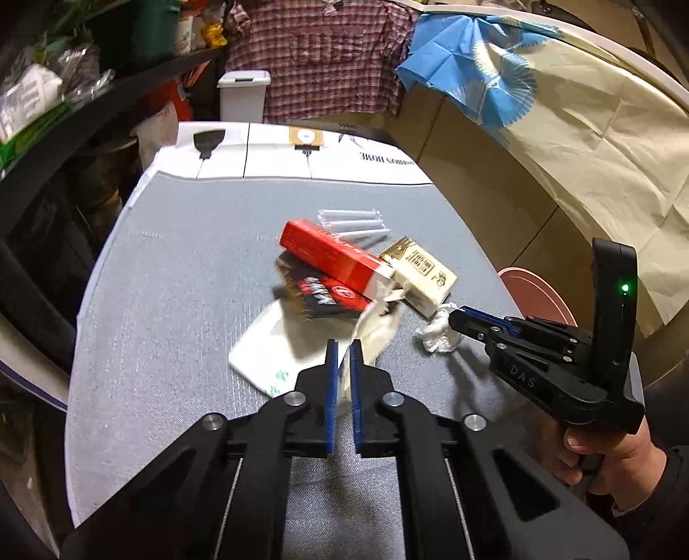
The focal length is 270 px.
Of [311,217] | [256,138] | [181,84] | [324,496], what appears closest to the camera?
[324,496]

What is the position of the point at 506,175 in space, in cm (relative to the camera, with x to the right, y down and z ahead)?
(44.0, -28.6, 58.5)

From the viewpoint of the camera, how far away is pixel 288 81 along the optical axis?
2.928 ft

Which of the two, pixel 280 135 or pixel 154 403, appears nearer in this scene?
pixel 154 403

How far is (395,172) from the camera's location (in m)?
0.413

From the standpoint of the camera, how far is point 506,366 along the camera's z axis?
0.134 meters

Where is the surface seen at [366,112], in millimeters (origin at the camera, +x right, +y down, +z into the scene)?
(99, -788, 1063)

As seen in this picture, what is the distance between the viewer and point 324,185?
1.145ft

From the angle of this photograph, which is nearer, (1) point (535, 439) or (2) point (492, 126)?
(1) point (535, 439)

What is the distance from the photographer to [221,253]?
23.8 centimetres

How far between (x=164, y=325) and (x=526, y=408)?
0.342 meters

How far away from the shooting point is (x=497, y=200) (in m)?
0.632

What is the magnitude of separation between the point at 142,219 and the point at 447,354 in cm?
34.8

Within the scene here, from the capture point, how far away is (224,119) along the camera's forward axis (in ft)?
2.584

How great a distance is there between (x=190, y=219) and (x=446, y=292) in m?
0.281

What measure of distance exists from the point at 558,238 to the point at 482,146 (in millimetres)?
372

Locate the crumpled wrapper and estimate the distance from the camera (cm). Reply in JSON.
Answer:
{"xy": [439, 332], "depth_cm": 21.7}

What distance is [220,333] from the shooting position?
0.190 meters
